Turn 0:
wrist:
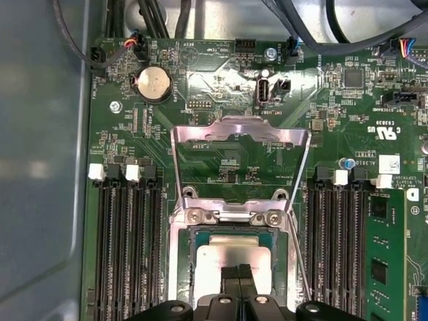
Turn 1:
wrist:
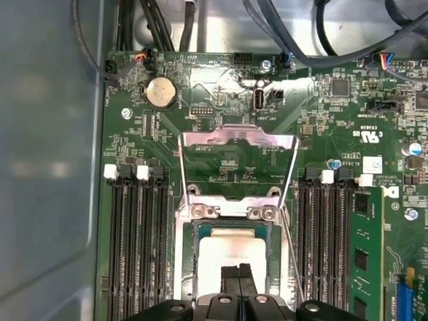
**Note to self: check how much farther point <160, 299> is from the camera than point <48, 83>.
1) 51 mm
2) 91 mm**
1) 51 mm

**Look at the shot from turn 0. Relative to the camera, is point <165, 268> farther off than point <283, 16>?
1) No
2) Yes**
2) Yes

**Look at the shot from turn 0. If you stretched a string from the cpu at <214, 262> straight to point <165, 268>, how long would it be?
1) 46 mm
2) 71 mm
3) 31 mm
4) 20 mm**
3) 31 mm

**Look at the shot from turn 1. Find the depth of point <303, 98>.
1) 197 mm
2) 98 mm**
1) 197 mm

